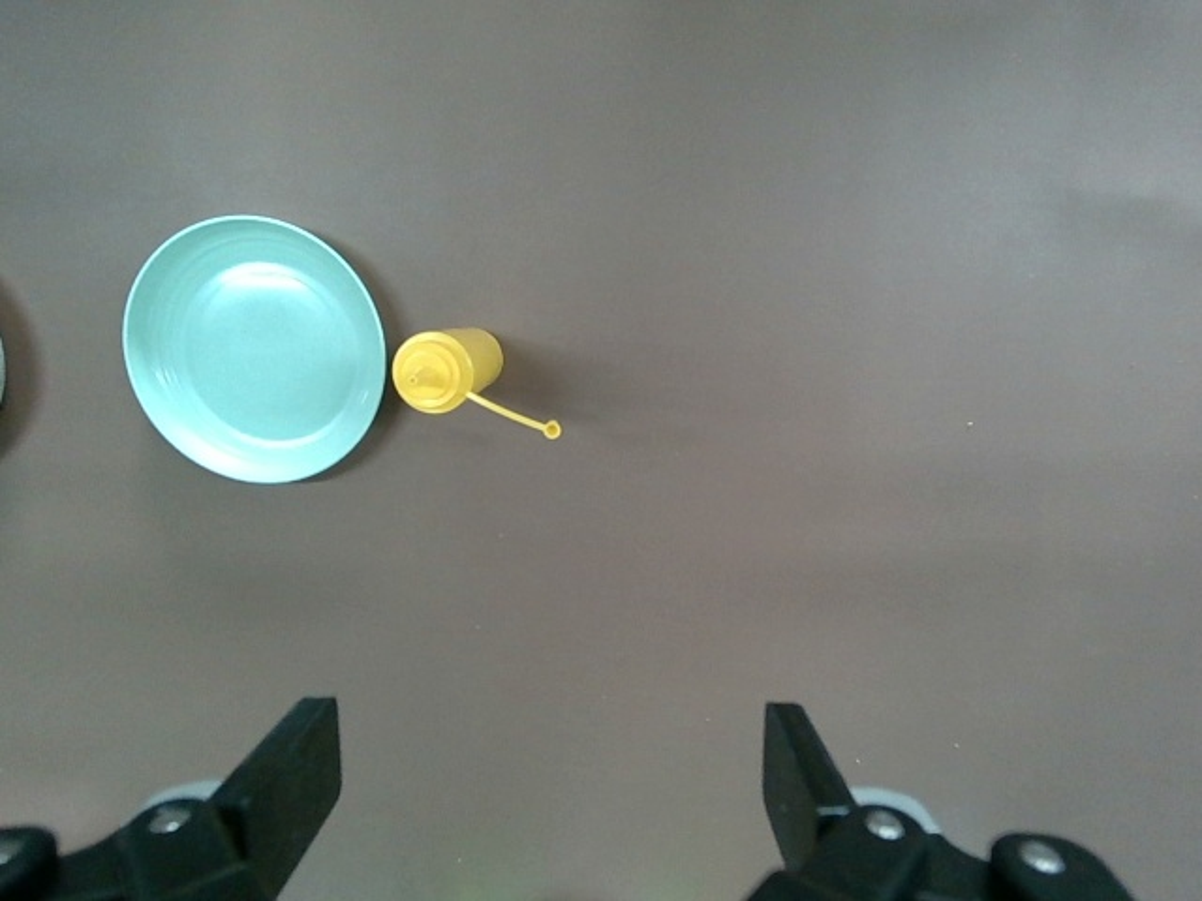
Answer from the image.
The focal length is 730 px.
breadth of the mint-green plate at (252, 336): 0.194 m
